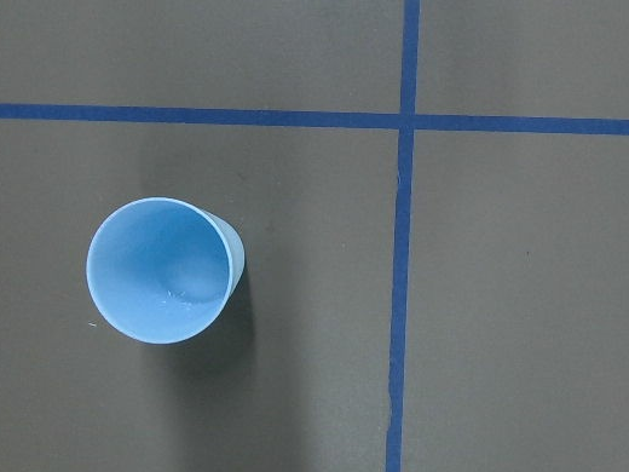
Point (x=560, y=413) appears at a camera distance of 0.366m.
Point (x=421, y=265) appears at a camera distance of 0.368m.
Point (x=27, y=364) appears at a camera distance of 0.393m.
Point (x=462, y=304) appears at a camera distance of 0.367m.
Point (x=214, y=21) appears at a camera distance of 0.371m.
Point (x=218, y=429) appears at a camera distance of 0.385m.
The straight-line distance between point (x=218, y=429) and point (x=214, y=21) is 0.274m.
The distance between the lens and point (x=283, y=407) is 0.381m.
